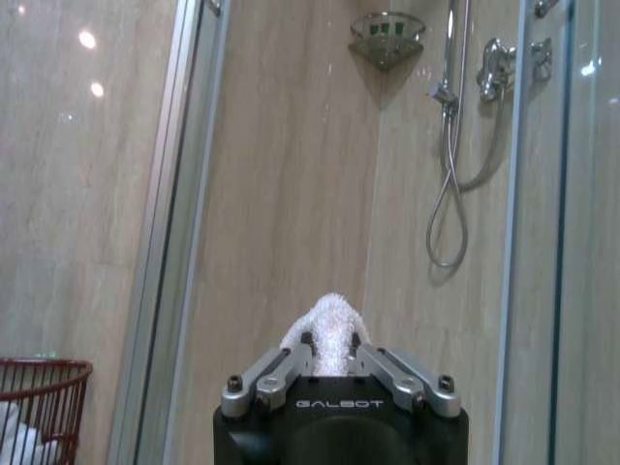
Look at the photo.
1. closer one? the spot at pixel [359, 55] / the spot at pixel [144, 193]
the spot at pixel [144, 193]
2. From the camera's point of view, how much farther is the spot at pixel [201, 331] than the spot at pixel [85, 296]?
0.15 metres
3. How far away from the viewer does the spot at pixel [321, 269] sit?
1.27 metres
4. What's the as-the-crow-flies distance from the spot at pixel [418, 196] to the spot at pixel [404, 96]?
0.38 metres
5. Does the spot at pixel [418, 196] fall at a range of less than 1.7 metres from the camera?
yes
